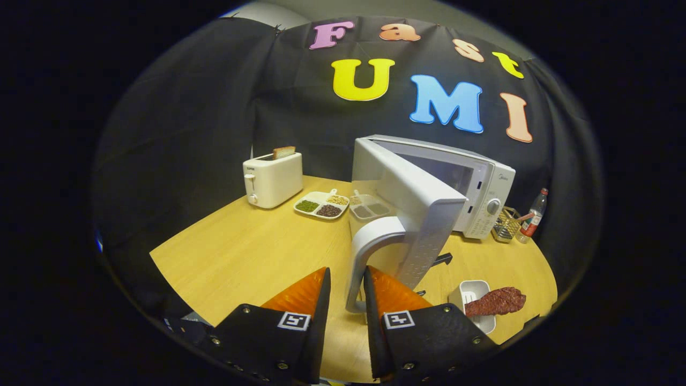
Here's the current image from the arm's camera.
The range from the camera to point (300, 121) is 32 in.
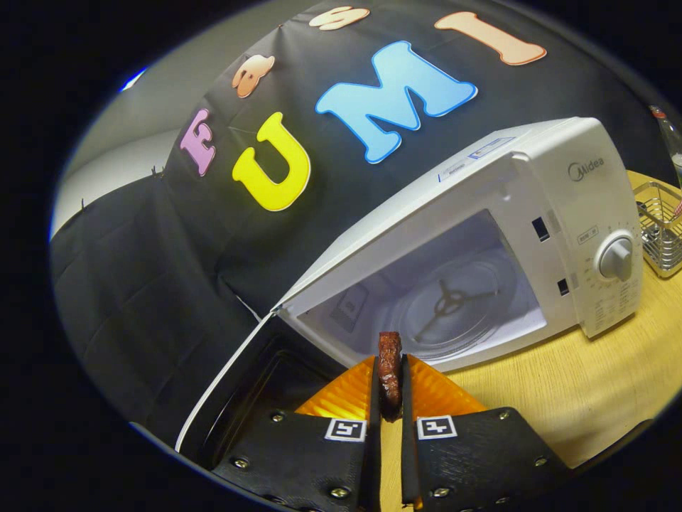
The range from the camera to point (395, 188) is 22 in.
